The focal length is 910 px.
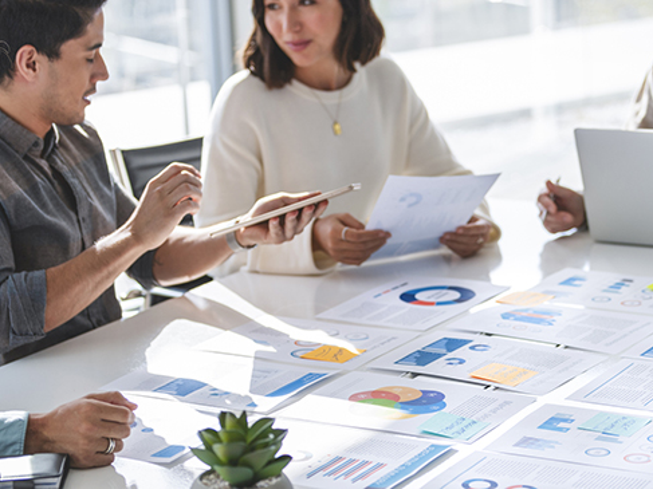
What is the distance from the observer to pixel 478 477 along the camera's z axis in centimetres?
118

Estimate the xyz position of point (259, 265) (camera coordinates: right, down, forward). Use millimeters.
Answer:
(-170, 54, 2317)

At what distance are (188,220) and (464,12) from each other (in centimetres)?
266

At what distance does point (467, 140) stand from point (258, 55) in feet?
10.8

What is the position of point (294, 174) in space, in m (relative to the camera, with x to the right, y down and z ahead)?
(-0.09, -0.19, 2.48)

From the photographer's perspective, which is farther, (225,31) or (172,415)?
(225,31)

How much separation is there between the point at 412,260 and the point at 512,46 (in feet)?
9.73

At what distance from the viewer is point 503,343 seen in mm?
1700

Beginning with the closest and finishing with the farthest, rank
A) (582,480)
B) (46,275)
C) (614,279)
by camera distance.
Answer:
1. (582,480)
2. (46,275)
3. (614,279)

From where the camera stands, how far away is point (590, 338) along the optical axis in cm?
171

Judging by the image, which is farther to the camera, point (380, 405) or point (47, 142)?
point (47, 142)

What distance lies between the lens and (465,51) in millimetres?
5223

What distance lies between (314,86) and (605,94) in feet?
9.25

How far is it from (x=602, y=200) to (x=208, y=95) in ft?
10.1

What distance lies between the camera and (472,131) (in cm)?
558

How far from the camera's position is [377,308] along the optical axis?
6.46 ft

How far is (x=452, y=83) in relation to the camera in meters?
5.39

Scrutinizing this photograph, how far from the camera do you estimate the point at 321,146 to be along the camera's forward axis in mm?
2516

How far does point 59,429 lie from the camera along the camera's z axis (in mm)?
1255

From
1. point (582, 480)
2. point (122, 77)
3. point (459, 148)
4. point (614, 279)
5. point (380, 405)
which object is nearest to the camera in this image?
point (582, 480)

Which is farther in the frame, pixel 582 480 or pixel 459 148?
pixel 459 148

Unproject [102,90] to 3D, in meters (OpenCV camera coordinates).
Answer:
(-1.16, -0.80, 4.70)

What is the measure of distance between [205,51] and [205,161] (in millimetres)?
2714
